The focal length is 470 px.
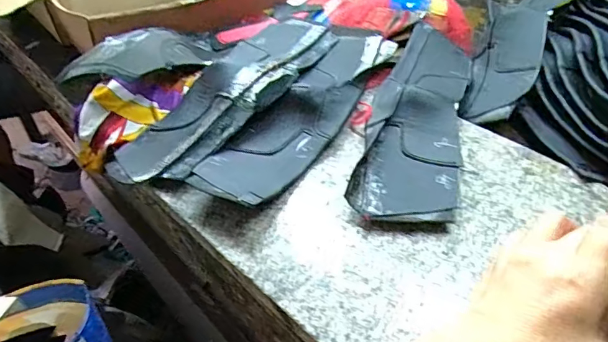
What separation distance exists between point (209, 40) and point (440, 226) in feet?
1.269

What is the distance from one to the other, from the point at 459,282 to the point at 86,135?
412 mm

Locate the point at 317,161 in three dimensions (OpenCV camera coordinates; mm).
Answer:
(12, -8, 431)

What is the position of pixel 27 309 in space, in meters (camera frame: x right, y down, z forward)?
(-0.275, 0.137, 0.469)

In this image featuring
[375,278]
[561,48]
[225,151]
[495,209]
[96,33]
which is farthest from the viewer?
[96,33]

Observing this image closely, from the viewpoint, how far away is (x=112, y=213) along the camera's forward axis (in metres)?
1.321

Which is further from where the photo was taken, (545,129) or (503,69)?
(503,69)

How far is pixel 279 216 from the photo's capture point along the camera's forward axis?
1.277 feet

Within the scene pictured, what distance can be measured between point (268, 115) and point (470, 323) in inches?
11.20

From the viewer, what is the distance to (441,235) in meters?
0.364

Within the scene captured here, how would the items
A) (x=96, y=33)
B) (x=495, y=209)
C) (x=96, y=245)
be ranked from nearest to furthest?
1. (x=495, y=209)
2. (x=96, y=33)
3. (x=96, y=245)

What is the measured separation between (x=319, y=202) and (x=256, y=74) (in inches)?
6.48

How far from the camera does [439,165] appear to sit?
413mm

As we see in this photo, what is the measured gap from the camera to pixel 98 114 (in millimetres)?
527

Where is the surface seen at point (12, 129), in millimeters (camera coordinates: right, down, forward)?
(-896, -127, 1451)

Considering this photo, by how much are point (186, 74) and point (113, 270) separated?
0.997 m

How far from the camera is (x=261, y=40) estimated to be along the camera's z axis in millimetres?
582

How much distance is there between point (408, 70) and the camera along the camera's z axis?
1.754 ft

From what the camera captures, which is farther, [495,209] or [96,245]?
[96,245]

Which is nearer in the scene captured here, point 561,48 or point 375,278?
point 375,278

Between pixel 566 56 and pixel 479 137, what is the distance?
133 mm

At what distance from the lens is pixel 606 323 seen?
0.247m

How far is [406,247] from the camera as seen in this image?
35.7 cm
